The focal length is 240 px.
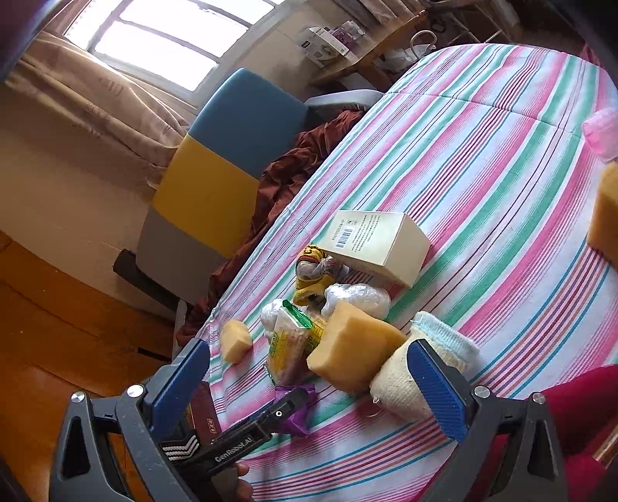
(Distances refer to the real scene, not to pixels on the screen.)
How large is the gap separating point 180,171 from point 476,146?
3.414 ft

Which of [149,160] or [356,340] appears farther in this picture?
[149,160]

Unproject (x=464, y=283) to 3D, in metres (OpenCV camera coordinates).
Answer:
(0.130, 0.011, 0.166)

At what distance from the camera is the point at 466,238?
0.177m

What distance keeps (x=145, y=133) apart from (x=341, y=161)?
38.87 inches

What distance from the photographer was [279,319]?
273 millimetres

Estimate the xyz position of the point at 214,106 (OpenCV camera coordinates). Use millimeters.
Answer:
(-384, -676, 754)

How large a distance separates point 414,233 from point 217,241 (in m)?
0.983

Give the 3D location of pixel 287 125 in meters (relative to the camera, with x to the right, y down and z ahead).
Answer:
(-0.079, -0.580, 0.823)

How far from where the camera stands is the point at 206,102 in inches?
36.56

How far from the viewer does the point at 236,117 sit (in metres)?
0.785

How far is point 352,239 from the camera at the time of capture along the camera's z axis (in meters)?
0.221

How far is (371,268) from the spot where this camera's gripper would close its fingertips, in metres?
0.107

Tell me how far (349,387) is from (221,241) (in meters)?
0.979

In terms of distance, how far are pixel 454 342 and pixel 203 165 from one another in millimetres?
1027

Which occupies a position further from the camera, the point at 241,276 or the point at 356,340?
the point at 241,276

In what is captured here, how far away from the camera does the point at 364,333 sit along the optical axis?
6.52 inches

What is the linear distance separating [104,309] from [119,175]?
2.932ft

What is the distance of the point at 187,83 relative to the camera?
86.3cm

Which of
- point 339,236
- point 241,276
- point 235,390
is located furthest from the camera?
point 241,276

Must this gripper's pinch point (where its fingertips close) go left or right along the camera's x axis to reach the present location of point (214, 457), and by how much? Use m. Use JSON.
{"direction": "left", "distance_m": 0.073}

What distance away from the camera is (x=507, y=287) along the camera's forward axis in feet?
0.438

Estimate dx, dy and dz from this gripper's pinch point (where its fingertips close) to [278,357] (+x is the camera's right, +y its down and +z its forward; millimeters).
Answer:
(-35, 65, 134)

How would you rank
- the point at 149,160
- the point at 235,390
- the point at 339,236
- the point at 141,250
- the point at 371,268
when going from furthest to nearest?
the point at 141,250 > the point at 149,160 > the point at 235,390 > the point at 339,236 > the point at 371,268

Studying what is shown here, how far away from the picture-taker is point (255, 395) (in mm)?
313

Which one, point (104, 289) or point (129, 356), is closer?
point (129, 356)

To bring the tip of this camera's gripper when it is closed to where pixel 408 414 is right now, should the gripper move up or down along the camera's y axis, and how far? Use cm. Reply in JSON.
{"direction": "down", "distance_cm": 5.8}
